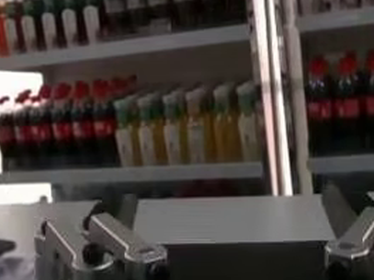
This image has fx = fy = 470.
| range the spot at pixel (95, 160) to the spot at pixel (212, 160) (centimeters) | 35.7 |
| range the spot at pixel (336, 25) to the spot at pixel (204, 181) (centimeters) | 62.7 |
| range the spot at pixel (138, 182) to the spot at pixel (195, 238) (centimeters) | 101.3 |
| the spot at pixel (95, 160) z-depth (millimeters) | 1408 |
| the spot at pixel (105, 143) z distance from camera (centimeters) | 138.2 |
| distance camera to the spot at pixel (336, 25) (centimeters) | 111.9 |
